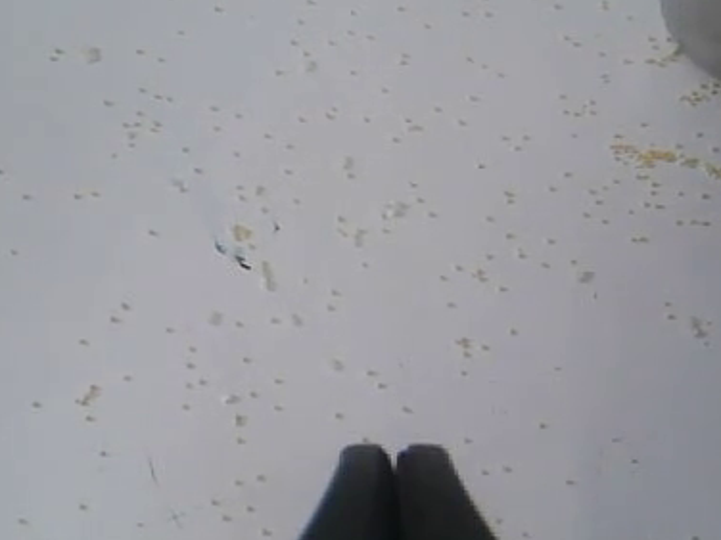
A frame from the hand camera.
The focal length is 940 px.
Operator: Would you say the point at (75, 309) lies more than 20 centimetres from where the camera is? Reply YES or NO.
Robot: YES
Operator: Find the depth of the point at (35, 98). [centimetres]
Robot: around 31 centimetres
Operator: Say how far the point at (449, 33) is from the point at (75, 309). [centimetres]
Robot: around 15 centimetres
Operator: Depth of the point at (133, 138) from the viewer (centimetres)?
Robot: around 31 centimetres
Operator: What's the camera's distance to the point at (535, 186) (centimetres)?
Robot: around 30 centimetres
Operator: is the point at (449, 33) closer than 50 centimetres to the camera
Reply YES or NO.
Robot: YES
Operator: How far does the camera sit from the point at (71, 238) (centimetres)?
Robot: around 30 centimetres
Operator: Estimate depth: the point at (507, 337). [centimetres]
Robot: around 29 centimetres
